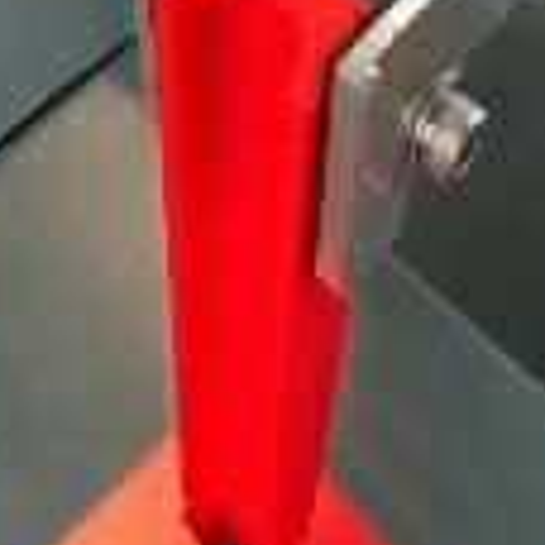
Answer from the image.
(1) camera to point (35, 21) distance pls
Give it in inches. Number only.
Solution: 21.0
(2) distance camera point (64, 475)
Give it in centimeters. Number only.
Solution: 40.0
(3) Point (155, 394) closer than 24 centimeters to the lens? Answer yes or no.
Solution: No
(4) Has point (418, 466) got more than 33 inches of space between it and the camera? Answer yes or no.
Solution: No
